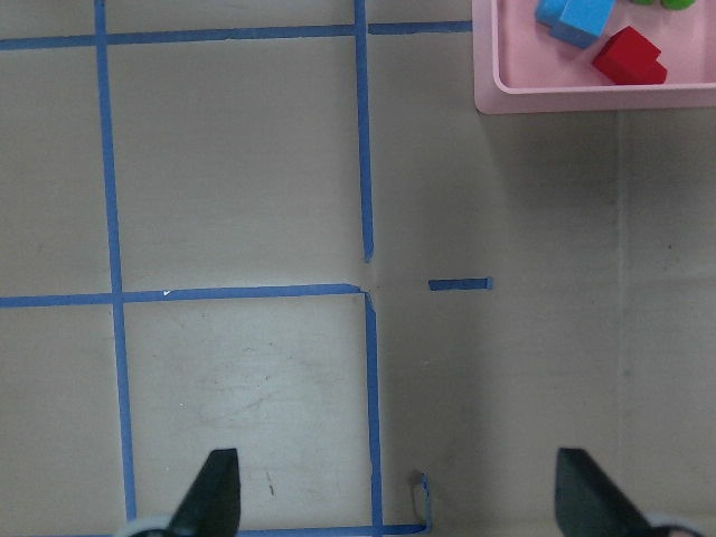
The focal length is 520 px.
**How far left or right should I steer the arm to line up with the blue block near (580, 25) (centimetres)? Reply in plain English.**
Lining my fingers up with the blue block near (580, 25) takes a sideways move of 17.3 cm right.

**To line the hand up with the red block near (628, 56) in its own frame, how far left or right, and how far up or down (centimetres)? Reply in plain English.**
To center the red block near (628, 56) on the tool axis, the gripper moves 21.7 cm right and 20.9 cm up.

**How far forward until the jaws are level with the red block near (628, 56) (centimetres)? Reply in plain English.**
Only counting the approach direction, the red block near (628, 56) is forward of the fingertip plane by 31.6 cm.

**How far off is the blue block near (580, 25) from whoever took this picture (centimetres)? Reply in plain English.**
Relative to the camera, the blue block near (580, 25) sits at a depth of 44.4 cm.

